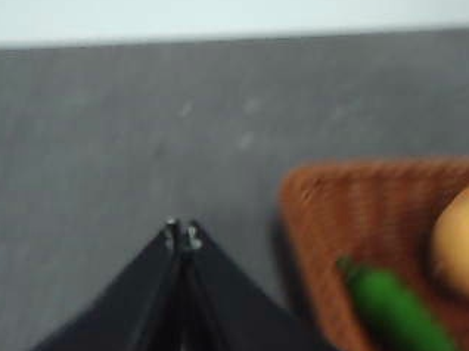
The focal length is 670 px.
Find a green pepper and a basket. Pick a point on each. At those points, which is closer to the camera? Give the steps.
Green pepper: pixel (388, 307), depth ≈ 34.1 cm
Basket: pixel (372, 211), depth ≈ 42.7 cm
Compare the depths: 34.1 < 42.7
Closer to the camera: green pepper
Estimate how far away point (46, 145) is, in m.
0.570
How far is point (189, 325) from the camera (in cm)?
11.1
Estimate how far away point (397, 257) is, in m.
0.425
